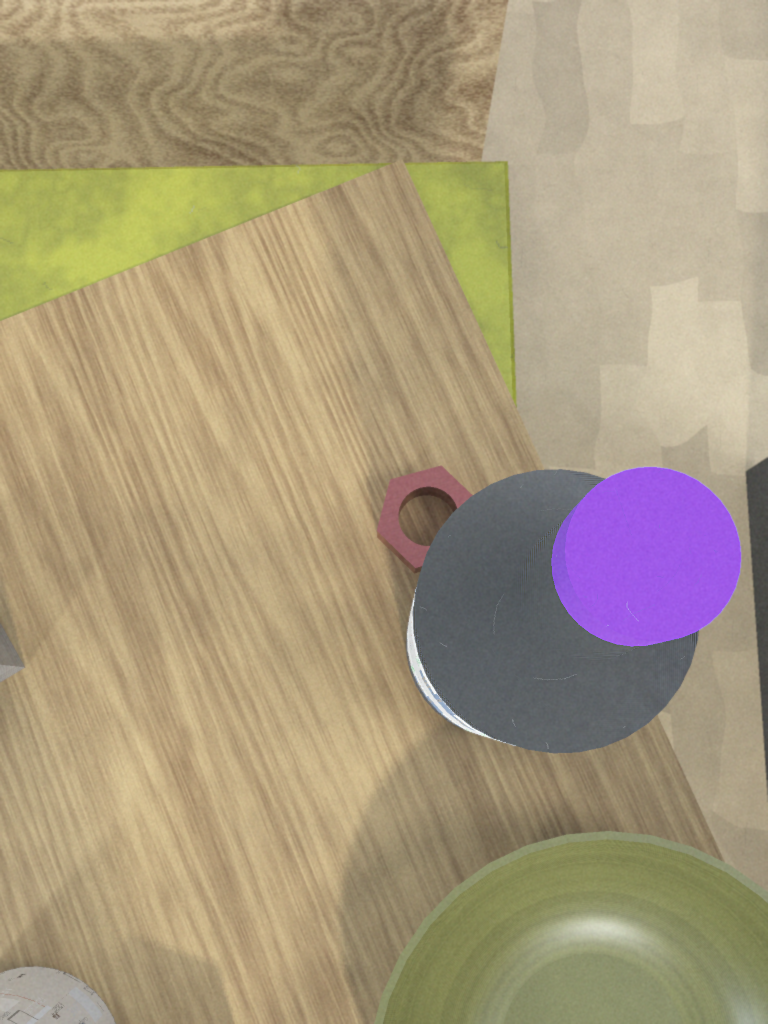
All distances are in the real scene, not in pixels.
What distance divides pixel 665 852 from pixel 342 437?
0.704ft

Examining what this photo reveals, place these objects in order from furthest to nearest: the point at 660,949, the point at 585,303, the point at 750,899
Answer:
the point at 585,303, the point at 660,949, the point at 750,899

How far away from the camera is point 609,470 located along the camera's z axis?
1324 millimetres

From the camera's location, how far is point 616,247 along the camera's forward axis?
1.37 m

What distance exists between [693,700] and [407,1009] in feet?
2.96

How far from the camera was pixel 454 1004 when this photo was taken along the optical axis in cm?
46.3

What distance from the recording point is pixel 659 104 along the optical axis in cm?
139.7

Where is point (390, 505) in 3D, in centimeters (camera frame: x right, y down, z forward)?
(0.3, -0.3, 48.7)

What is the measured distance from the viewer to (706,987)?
46.8 cm

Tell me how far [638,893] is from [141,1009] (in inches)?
8.06

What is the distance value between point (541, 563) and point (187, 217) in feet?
1.15

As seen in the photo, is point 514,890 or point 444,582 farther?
point 514,890

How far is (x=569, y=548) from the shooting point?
0.658ft

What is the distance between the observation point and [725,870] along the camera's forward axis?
17.13 inches

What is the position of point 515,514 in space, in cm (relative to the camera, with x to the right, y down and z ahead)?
(3.2, 0.1, 28.7)

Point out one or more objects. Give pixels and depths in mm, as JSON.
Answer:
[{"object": "bottle", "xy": [569, 604], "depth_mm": 210}]

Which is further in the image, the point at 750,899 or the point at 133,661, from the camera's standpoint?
the point at 133,661

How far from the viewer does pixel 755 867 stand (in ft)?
4.11
